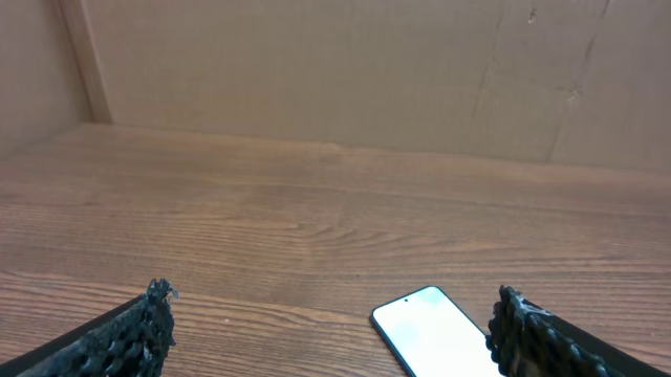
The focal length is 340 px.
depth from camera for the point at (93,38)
0.580 m.
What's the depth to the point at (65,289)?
0.306 m.
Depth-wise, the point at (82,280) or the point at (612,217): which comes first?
The point at (82,280).
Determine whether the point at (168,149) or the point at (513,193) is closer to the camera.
The point at (513,193).
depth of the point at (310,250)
0.368 m.
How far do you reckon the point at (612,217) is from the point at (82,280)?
0.626 m.
